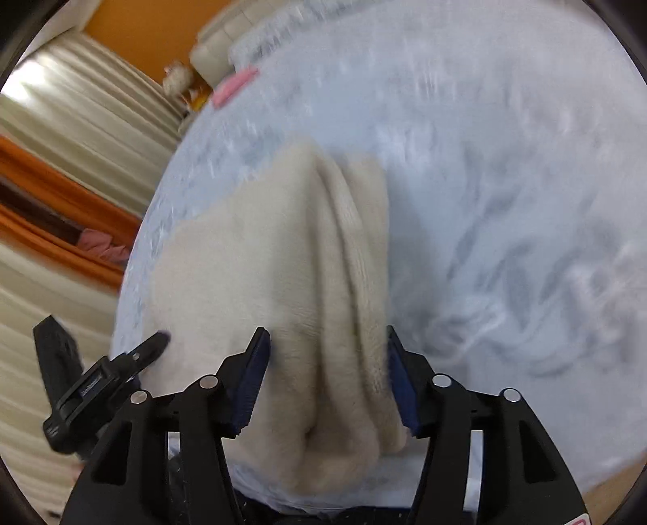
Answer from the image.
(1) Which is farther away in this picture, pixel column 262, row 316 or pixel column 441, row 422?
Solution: Pixel column 262, row 316.
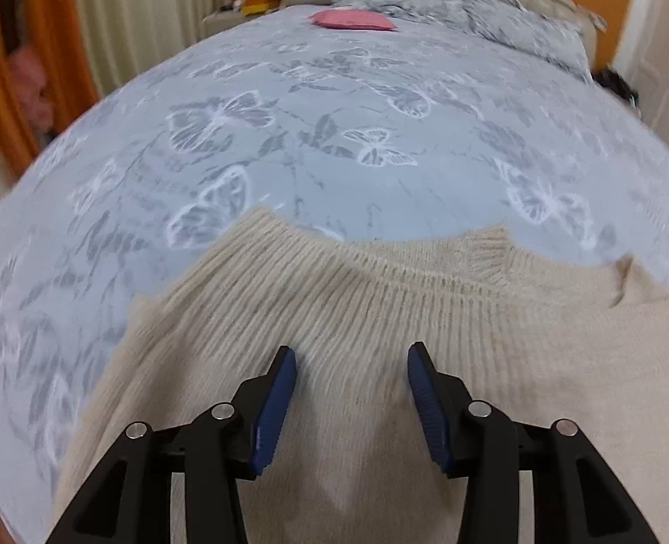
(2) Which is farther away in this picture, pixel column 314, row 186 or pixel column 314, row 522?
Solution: Pixel column 314, row 186.
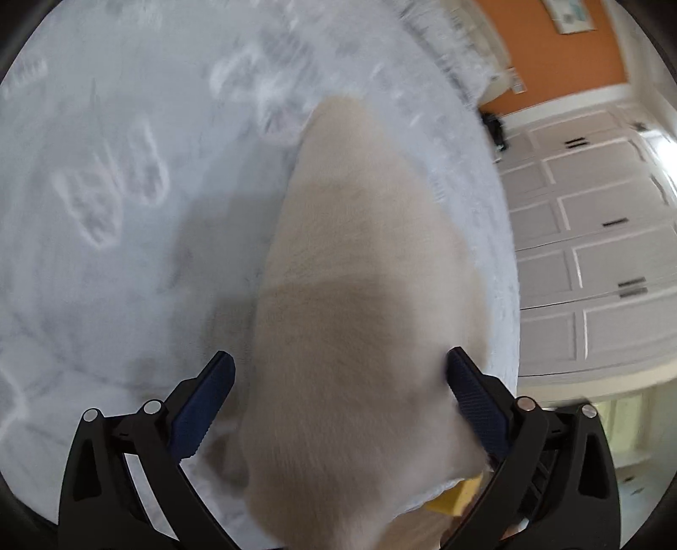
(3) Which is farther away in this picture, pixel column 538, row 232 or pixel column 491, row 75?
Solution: Pixel column 538, row 232.
